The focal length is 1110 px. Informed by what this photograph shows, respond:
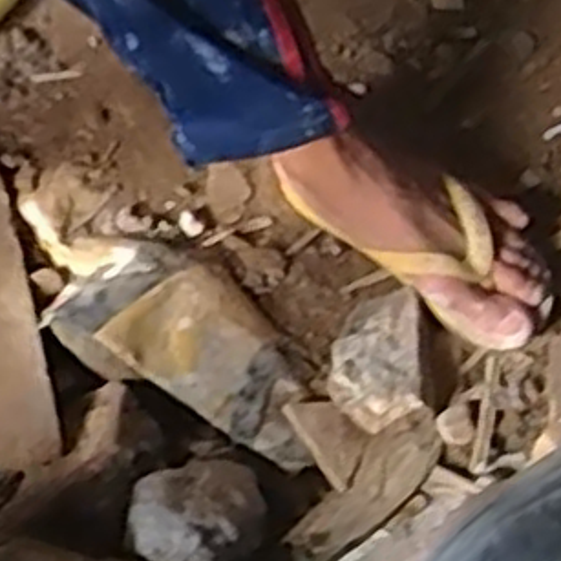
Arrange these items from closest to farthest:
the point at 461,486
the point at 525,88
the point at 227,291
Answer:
the point at 461,486
the point at 227,291
the point at 525,88

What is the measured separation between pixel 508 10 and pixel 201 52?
1.320 feet

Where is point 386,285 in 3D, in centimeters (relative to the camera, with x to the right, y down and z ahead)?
(8.2, 0.4, 85.2)

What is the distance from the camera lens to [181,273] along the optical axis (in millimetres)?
847

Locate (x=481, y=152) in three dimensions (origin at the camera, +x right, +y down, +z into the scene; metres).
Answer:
(0.168, -0.107, 0.928)

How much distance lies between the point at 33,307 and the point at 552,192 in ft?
1.378

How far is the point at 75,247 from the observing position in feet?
2.909

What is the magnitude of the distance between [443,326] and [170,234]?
22.6 cm

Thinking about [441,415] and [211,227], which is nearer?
[441,415]

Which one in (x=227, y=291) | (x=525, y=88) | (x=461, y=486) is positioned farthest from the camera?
(x=525, y=88)

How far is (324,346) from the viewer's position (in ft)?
2.745

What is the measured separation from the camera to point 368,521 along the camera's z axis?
757 millimetres

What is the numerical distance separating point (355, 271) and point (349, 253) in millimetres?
16

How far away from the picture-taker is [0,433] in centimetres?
78.4

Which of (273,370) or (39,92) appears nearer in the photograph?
(273,370)

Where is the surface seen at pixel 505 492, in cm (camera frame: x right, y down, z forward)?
(13.9, 13.1, 67.2)

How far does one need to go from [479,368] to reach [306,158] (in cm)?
20.1

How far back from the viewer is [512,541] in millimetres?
654

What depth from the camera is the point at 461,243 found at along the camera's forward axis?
0.817 metres

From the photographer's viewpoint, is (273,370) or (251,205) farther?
(251,205)

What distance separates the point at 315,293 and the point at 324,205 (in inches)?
2.81

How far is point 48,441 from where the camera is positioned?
0.780 m

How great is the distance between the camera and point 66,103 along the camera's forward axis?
0.961 metres
